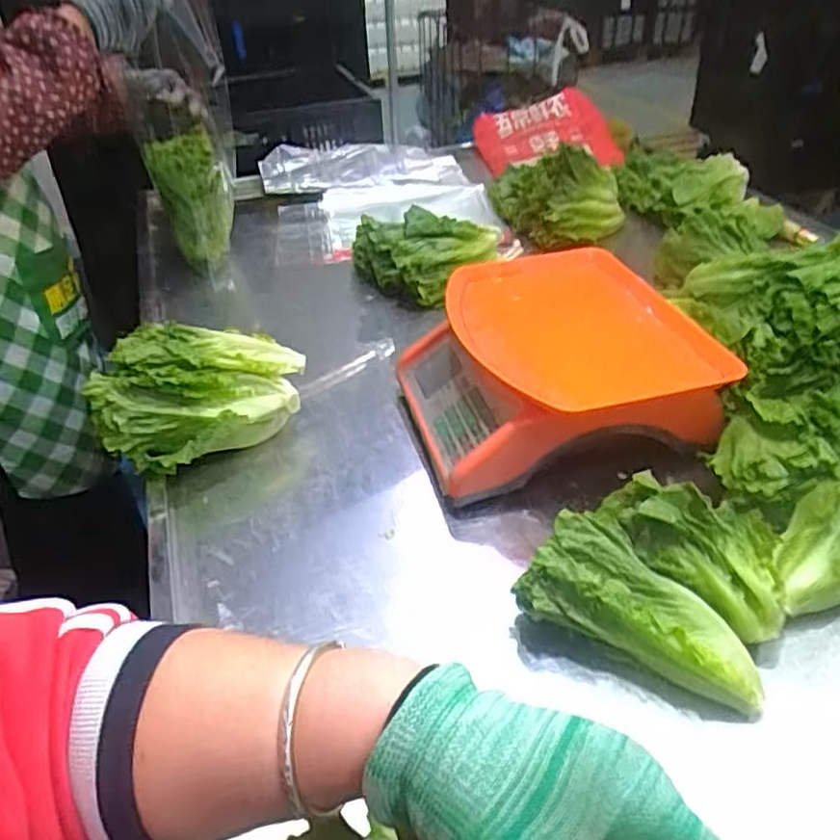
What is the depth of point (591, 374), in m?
0.702
